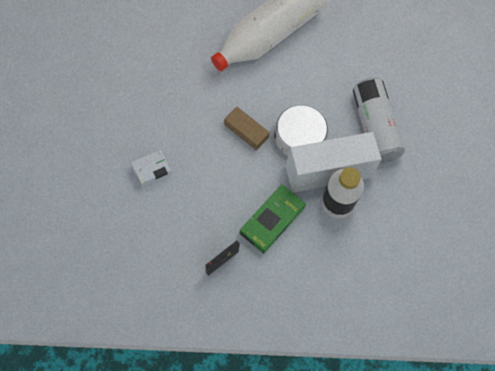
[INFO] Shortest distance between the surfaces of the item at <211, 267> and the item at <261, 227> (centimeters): 2.1 cm
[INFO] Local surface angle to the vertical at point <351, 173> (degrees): 90°
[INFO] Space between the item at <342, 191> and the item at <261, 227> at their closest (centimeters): 2.8 cm
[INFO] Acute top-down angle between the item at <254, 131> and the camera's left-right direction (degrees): 41°
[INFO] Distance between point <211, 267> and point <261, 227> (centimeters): 10.3 cm
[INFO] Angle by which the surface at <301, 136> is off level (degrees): 0°
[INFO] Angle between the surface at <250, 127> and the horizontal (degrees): 0°
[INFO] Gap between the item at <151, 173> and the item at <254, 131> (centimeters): 11.5 cm
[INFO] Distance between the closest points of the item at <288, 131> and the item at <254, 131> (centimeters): 0.9 cm
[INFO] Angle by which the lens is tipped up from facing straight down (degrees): 21°
